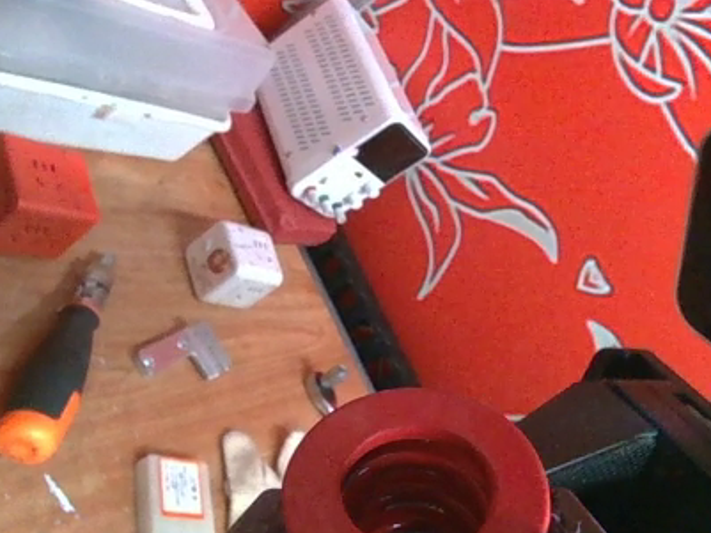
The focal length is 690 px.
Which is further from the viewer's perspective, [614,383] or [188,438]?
[188,438]

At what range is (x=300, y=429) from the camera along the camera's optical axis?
2.064ft

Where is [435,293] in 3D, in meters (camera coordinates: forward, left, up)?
(0.813, -0.095, -0.032)

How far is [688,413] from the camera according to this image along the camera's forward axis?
133 millimetres

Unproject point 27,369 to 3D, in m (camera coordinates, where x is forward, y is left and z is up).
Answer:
(0.427, 0.195, -0.062)

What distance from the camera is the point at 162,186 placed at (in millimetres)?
665

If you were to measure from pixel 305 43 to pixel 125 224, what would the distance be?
12.37 inches

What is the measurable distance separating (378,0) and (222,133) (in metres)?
0.268

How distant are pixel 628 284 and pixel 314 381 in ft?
1.105

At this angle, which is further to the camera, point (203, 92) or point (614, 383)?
point (203, 92)

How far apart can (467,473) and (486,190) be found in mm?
716

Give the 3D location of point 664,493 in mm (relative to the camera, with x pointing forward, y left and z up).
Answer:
(122, -57, -42)

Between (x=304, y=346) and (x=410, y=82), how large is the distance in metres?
0.346

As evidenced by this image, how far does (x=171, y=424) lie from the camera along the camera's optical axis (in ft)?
1.706

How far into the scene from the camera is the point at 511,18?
2.500 ft

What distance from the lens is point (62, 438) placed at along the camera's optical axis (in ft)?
1.466

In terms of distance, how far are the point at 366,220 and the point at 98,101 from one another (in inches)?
15.24

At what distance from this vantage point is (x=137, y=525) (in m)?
0.452

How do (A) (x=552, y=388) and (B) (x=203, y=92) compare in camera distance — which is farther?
(A) (x=552, y=388)

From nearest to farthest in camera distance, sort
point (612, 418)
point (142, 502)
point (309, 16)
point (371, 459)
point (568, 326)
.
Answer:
1. point (371, 459)
2. point (612, 418)
3. point (142, 502)
4. point (568, 326)
5. point (309, 16)

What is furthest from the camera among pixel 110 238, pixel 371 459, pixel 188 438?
pixel 110 238

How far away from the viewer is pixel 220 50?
0.585 meters

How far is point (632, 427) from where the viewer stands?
125 millimetres
